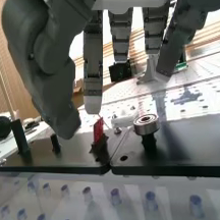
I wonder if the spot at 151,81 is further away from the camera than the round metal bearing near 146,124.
yes
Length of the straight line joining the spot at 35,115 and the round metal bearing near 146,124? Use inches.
123.5 in
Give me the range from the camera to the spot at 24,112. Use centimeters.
263.6 cm
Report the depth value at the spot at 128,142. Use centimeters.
14.2 cm
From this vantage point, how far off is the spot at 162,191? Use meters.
0.087 m
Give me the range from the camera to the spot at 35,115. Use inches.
111.9 in
